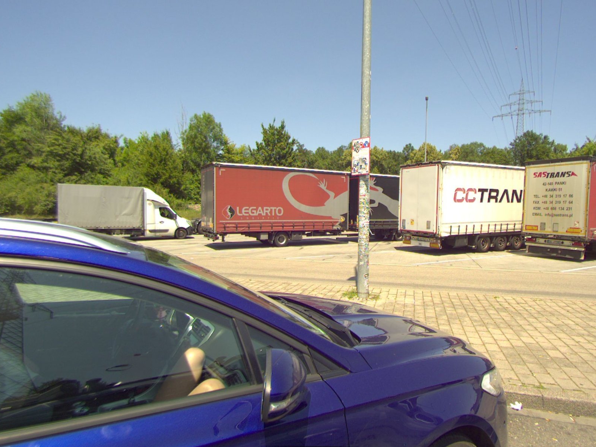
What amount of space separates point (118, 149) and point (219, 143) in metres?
12.6

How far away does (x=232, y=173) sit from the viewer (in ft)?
58.7

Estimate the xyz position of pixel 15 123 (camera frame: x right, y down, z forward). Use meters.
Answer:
(-32.99, -11.30, 44.74)

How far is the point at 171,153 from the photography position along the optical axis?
37.8 metres

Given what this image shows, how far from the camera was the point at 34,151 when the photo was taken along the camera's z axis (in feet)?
145

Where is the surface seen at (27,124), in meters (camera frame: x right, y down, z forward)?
(-29.55, -10.39, 41.72)

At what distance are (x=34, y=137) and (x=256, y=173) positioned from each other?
1517 inches

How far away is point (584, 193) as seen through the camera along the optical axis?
1361 centimetres

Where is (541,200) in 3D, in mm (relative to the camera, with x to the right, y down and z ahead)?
(10368, -953, 15118)

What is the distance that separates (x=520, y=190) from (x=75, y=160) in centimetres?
3910

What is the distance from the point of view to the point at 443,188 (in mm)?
15647

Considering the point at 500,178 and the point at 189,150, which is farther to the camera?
the point at 189,150

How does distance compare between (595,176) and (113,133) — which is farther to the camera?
(113,133)

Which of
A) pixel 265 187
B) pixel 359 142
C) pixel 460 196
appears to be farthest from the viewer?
pixel 265 187

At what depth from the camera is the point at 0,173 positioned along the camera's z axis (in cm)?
3961

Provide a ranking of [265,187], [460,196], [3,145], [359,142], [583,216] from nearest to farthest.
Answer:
[359,142] < [583,216] < [460,196] < [265,187] < [3,145]

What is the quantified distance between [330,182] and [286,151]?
25710 millimetres

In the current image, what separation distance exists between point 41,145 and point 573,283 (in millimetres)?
45000

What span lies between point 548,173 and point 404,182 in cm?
593

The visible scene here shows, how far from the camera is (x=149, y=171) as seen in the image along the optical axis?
3735 centimetres

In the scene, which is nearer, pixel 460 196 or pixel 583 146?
pixel 460 196

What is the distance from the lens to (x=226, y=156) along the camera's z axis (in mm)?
42742

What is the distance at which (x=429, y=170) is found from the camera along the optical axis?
1586 cm
